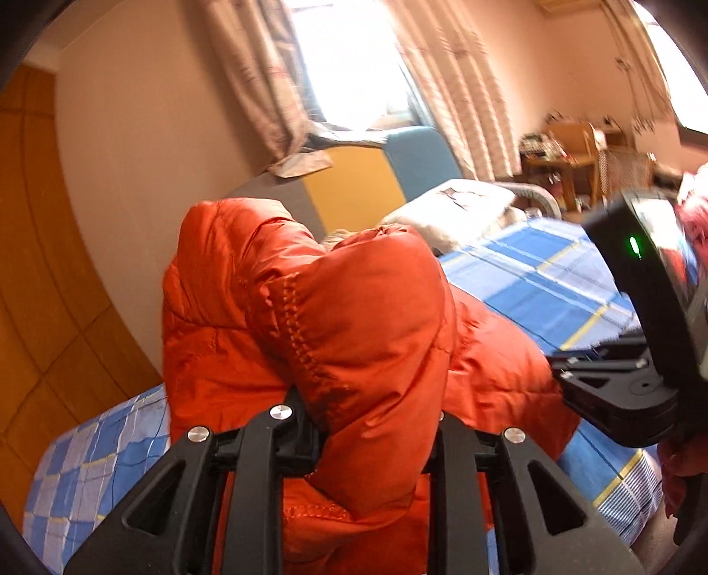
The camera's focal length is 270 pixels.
From the camera, how far is the point at [367, 197], in inches? Answer in JSON. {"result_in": 40.4}
What's the range from the camera to the point at [187, 378], in inches? Answer in JSON. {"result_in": 4.7}
Compute the depth of the point at [320, 68] in camera coordinates. [inches] Answer in JSON. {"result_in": 40.2}
Which one is closer up, the point at [341, 367] or the point at [417, 164]? Answer in JSON. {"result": "point at [341, 367]"}
Are the camera and the point at [386, 294] separated by more than 2 inches? Answer in JSON. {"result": true}
does the camera sit more than 10 inches from the point at [492, 191]
Answer in JSON. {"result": true}
